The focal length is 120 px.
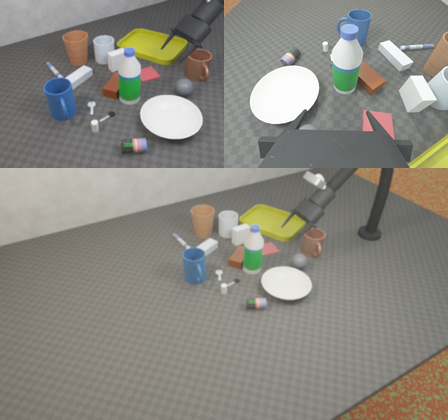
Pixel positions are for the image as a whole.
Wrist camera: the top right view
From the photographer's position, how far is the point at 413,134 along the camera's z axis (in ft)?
0.86

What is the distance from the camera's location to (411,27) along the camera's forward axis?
498 millimetres

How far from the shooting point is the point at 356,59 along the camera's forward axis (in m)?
0.22

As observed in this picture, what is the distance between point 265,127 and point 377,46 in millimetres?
422

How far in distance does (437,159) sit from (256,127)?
1.267 ft

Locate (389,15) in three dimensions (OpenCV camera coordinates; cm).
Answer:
(26.3, -33.4, 55.9)

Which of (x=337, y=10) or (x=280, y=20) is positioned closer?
(x=280, y=20)

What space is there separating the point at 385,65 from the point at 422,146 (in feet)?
0.76

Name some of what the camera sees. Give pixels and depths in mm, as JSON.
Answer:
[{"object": "key", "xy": [331, 62], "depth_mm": 384}, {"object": "battery", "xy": [290, 56], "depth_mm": 364}, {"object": "block", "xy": [369, 79], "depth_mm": 309}, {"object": "cap", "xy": [325, 46], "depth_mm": 398}, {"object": "bowl", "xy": [284, 94], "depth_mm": 319}, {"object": "box", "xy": [416, 94], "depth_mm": 253}]

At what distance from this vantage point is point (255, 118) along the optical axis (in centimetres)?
28.8

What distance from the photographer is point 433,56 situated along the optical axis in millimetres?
321

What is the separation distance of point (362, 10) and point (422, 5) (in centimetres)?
48.1

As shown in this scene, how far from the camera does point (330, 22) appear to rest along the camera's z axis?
52.6 centimetres

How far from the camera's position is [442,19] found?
21.01 inches

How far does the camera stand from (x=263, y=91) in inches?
12.20

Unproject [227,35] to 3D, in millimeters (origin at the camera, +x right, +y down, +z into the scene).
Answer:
(-437, -196, 478)
